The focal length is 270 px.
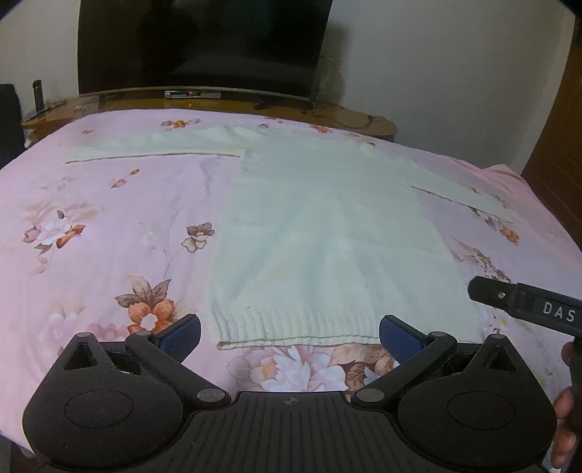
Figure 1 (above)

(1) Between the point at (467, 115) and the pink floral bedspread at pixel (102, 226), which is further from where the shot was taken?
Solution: the point at (467, 115)
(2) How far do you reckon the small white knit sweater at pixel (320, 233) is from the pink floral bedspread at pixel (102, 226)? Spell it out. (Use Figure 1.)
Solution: thirty-three centimetres
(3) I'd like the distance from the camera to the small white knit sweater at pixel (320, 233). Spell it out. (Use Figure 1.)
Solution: thirty-nine centimetres
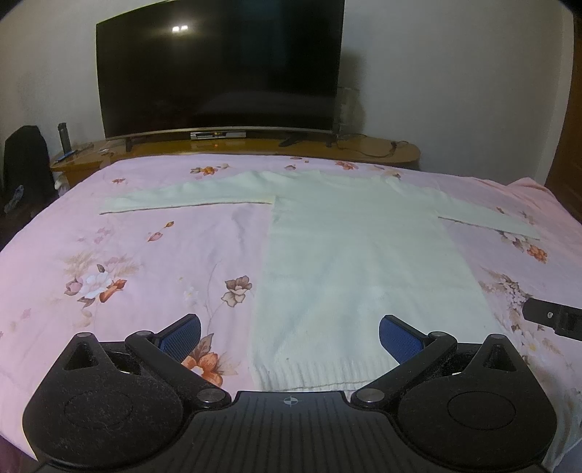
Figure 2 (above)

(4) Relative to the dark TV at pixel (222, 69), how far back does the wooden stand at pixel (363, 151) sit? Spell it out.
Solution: twenty-two centimetres
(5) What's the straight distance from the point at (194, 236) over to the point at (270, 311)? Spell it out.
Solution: twenty-two centimetres
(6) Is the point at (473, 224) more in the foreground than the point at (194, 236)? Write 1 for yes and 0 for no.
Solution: 0
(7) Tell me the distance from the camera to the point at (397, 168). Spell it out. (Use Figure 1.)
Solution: sixty-three centimetres
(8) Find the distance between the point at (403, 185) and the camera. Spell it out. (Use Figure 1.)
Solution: fifty-six centimetres
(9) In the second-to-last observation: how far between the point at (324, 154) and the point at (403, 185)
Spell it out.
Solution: nineteen centimetres
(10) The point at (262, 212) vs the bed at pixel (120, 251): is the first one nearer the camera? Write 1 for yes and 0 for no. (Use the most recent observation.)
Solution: 0
